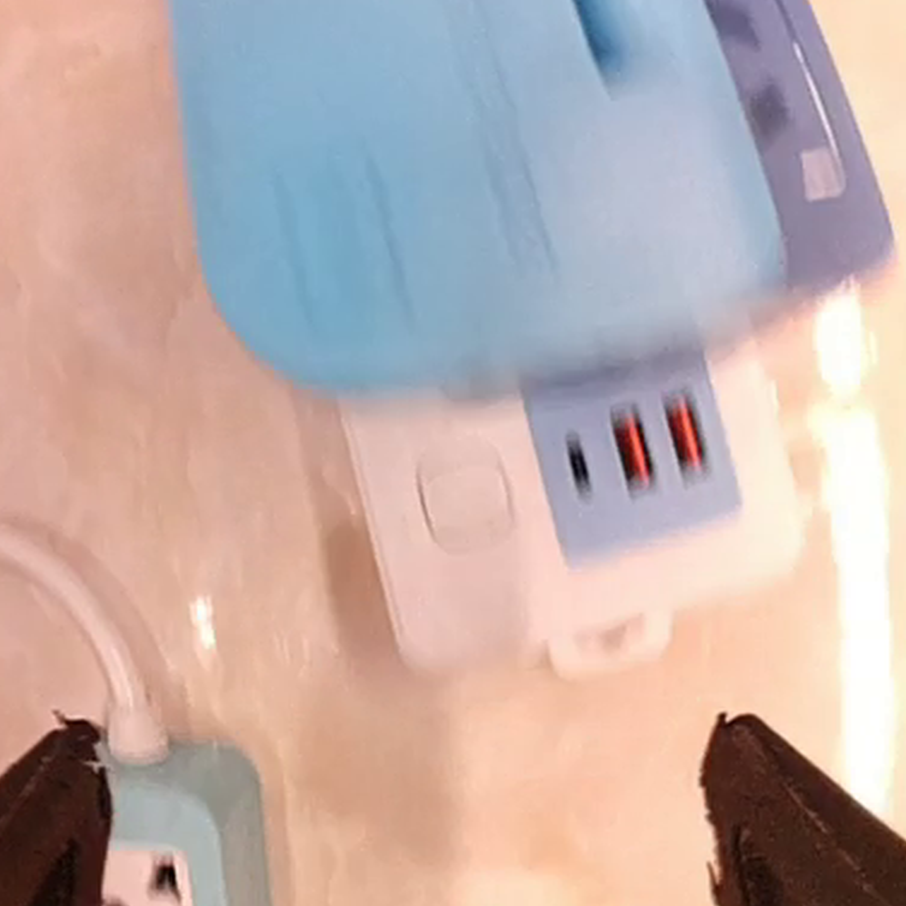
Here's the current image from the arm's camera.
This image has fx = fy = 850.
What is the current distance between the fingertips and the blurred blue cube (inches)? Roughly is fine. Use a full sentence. From the end effector fingertips to the blurred blue cube it is 3 in.
